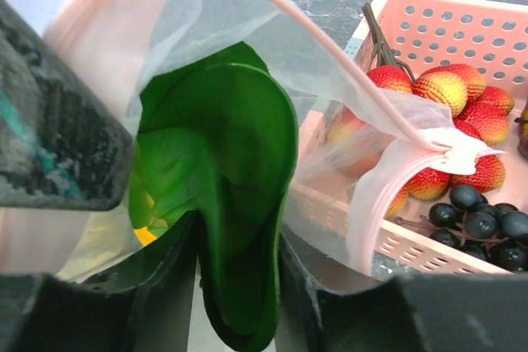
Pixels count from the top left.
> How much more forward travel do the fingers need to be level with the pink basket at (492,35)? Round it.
18 cm.
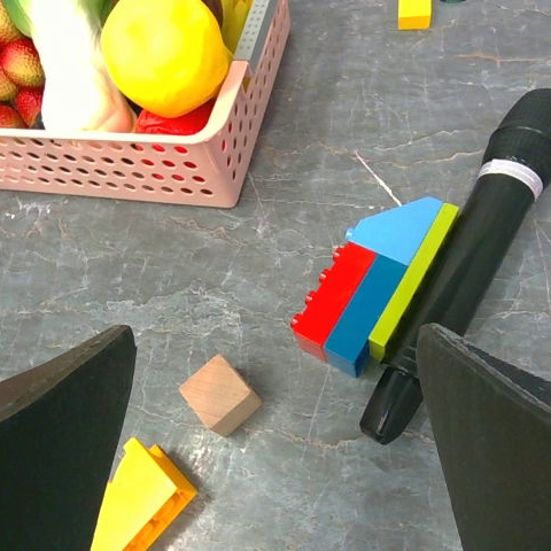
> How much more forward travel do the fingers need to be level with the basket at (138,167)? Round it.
18 cm.
